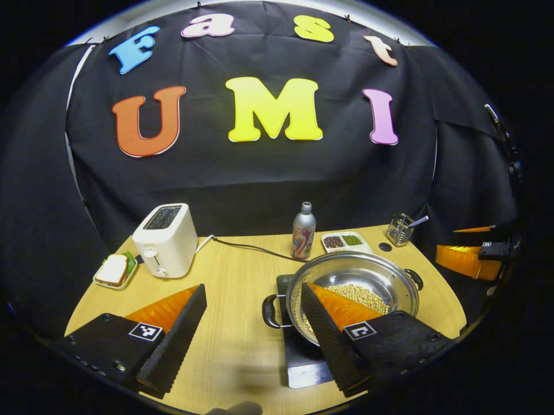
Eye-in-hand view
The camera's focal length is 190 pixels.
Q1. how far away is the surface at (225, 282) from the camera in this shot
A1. 42.3cm

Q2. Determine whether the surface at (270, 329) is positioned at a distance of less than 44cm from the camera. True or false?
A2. true

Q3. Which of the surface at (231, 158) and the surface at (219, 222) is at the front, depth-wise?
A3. the surface at (231, 158)

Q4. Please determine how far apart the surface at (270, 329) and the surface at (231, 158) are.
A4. 58.1cm

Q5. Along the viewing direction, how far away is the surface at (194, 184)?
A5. 60.8cm

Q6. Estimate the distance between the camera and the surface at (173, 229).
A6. 38.5cm

